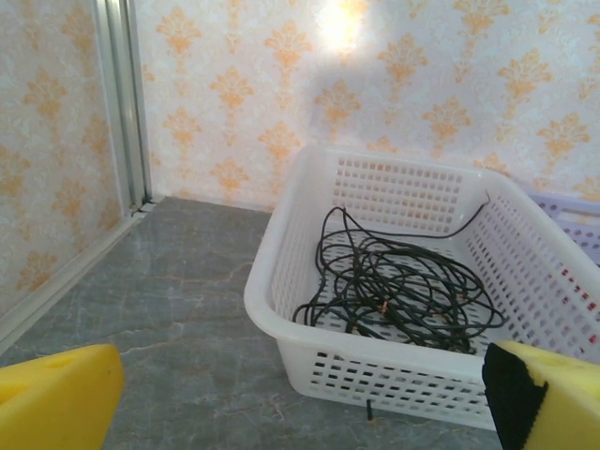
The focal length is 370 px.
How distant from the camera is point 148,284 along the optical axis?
380 millimetres

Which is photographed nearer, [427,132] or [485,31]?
[485,31]

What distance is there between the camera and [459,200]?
1.604 feet

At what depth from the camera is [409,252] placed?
1.481 feet

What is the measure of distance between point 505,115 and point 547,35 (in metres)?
0.09

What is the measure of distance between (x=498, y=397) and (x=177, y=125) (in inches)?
20.84

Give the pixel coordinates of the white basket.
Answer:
(273, 308)

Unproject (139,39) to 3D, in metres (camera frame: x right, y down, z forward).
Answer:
(-0.207, -0.246, 0.484)

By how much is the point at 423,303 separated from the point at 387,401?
0.448 ft

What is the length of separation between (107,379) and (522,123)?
0.52 m

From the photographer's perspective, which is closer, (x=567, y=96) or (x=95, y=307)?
(x=95, y=307)

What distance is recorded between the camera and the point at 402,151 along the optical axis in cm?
49.8

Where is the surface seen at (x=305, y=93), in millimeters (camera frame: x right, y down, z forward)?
(13, -174, 483)

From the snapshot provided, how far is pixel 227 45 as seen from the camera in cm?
47.1

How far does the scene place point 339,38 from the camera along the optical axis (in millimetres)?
447

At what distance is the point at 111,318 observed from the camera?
0.34m

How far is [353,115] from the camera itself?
0.49 m

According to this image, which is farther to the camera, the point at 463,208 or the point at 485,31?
the point at 463,208
